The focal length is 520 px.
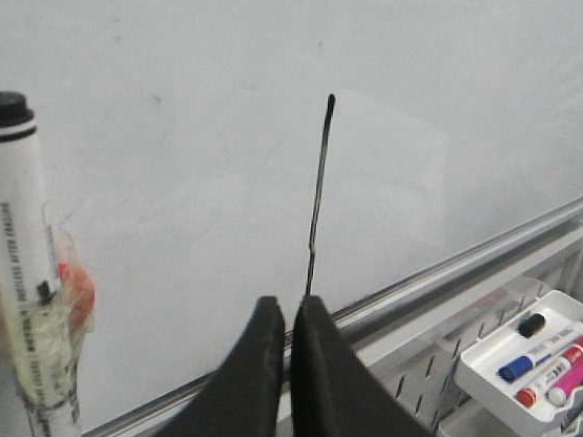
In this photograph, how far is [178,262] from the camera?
18.6 cm

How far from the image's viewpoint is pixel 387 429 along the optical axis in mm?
70

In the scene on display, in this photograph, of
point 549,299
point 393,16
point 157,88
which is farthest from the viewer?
point 549,299

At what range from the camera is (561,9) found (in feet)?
1.01

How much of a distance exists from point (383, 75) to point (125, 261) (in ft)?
0.43

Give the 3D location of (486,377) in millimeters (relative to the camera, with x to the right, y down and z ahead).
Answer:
(170, 138, 464)

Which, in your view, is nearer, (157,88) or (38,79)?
(38,79)

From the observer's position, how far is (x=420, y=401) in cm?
44.4

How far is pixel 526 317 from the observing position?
0.55 metres

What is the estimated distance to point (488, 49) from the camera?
10.50 inches

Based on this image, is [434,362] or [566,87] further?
[434,362]

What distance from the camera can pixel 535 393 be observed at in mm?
453

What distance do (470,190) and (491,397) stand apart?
22.0 cm

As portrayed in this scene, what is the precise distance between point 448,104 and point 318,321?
0.19 metres

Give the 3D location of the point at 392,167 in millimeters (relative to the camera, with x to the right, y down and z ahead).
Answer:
(49, -25, 251)

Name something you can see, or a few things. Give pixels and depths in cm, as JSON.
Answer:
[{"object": "white tray", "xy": [480, 365], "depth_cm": 47.7}]

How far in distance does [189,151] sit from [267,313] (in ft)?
0.28

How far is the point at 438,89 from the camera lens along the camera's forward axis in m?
0.25
